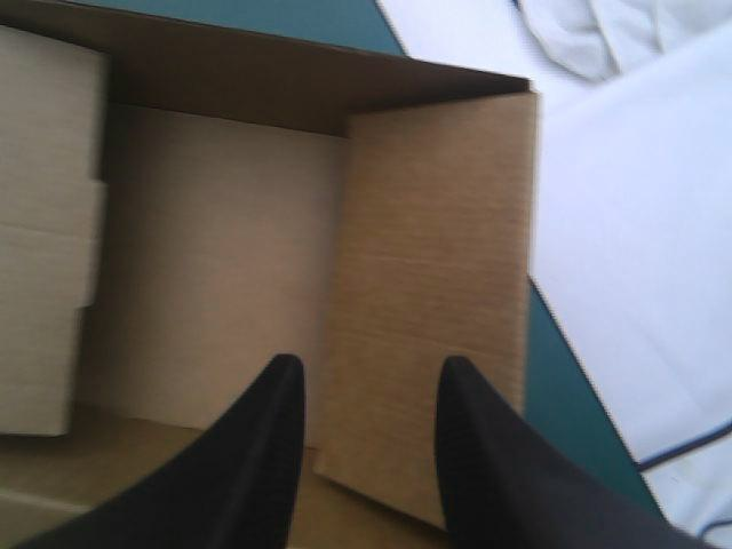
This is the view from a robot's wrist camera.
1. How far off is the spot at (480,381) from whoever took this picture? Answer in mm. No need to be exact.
105 mm, roughly.
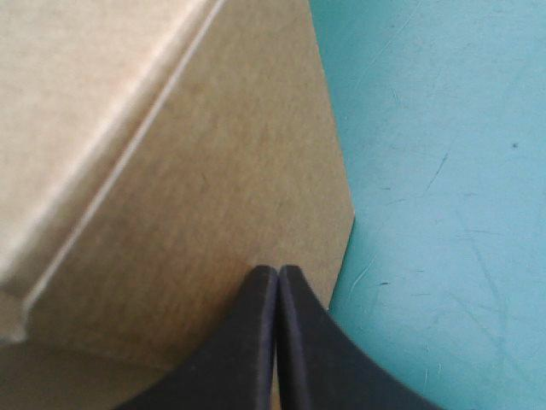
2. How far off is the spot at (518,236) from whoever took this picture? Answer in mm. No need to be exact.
219 mm, roughly.
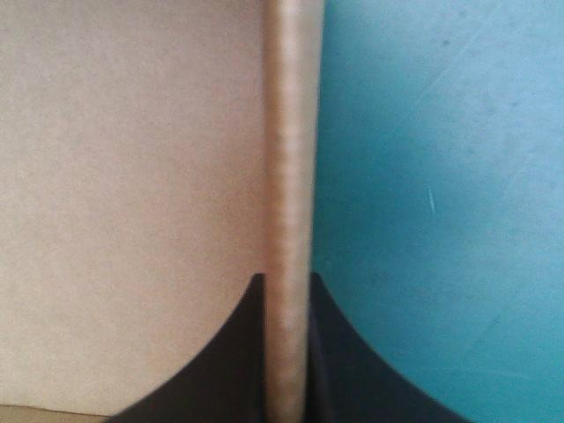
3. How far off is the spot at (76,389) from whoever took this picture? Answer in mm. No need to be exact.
194 mm, roughly.
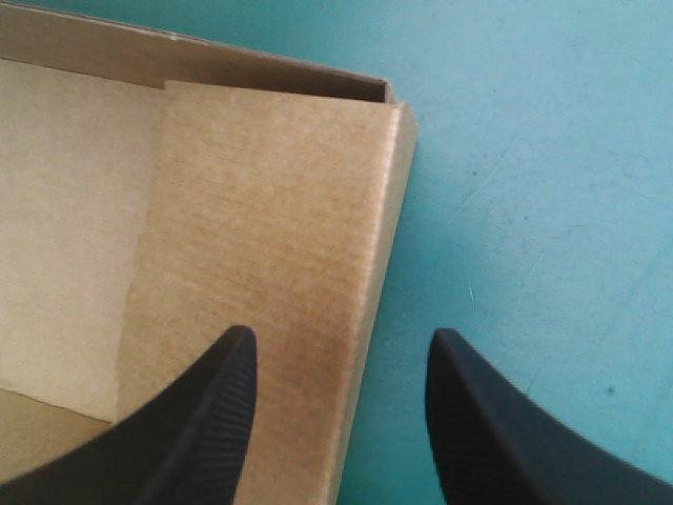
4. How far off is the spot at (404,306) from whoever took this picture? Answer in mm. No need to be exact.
256 mm, roughly.
